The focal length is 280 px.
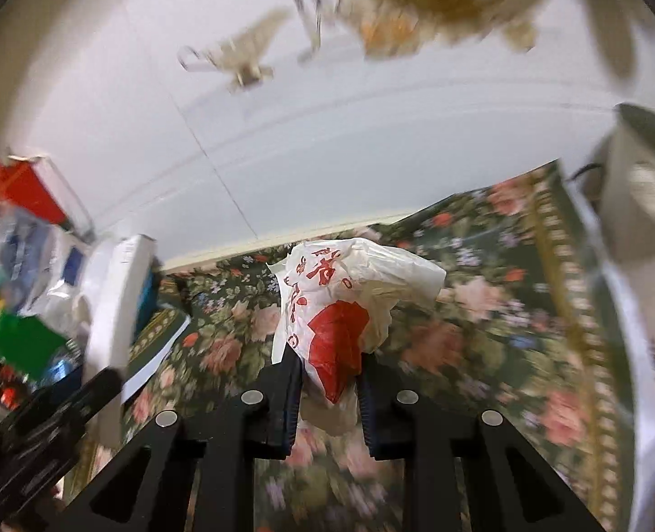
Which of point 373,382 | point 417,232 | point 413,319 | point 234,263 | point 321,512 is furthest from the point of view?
point 234,263

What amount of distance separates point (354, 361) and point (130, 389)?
429mm

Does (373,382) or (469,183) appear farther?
(469,183)

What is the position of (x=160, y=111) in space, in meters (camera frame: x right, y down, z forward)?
(-0.252, -0.238, 0.321)

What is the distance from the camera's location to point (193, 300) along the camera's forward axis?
0.43 m

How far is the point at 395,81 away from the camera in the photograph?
278 mm

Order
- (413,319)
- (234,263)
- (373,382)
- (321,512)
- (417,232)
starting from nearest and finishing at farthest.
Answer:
1. (373,382)
2. (321,512)
3. (413,319)
4. (417,232)
5. (234,263)

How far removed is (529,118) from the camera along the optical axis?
0.870 ft

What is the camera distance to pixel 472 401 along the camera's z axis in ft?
0.65

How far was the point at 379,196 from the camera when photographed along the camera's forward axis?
0.41 metres

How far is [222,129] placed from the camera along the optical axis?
0.35 meters

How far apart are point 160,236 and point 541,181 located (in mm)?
683

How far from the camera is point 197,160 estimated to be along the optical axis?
1.279 ft

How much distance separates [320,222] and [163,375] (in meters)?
0.35

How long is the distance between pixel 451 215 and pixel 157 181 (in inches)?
19.37

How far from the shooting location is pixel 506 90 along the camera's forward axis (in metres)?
0.25

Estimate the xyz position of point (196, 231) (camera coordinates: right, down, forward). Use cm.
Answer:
(-26.2, -7.0, 51.1)

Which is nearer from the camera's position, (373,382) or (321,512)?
(373,382)

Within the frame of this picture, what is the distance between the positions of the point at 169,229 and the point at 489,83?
0.61 metres

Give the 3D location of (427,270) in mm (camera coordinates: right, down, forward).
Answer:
(43, 2, 114)

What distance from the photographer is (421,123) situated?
31.4 centimetres

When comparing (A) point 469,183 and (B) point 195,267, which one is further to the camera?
(B) point 195,267

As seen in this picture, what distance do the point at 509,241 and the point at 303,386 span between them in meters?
0.30
